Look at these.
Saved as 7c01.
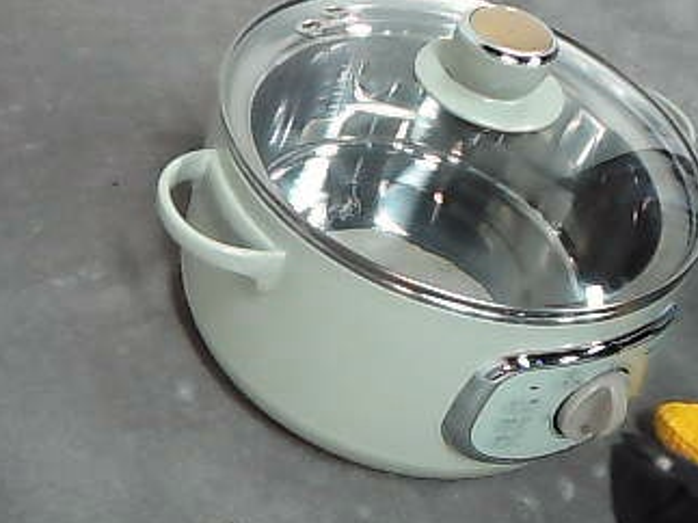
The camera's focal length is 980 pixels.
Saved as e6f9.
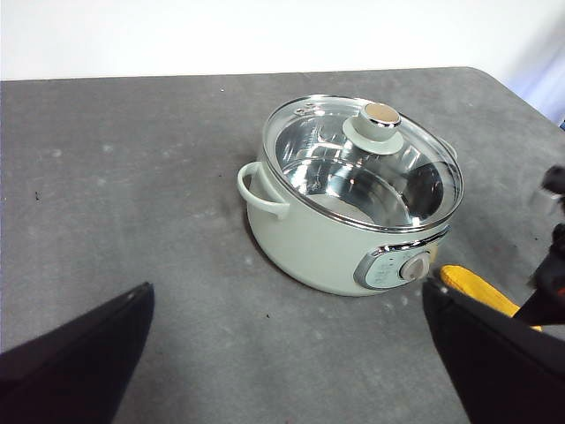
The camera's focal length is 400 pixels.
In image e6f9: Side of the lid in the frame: right.
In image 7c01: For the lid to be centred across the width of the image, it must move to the left.
